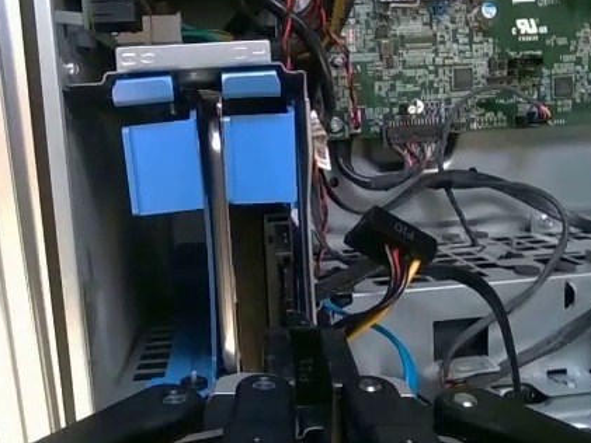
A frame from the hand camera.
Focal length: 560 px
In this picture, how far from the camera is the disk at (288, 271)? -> ~17.4 cm.
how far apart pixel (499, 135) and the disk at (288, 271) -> ~20.5 cm.
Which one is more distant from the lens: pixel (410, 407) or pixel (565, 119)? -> Pixel (565, 119).
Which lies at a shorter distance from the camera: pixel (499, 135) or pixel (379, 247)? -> Pixel (379, 247).
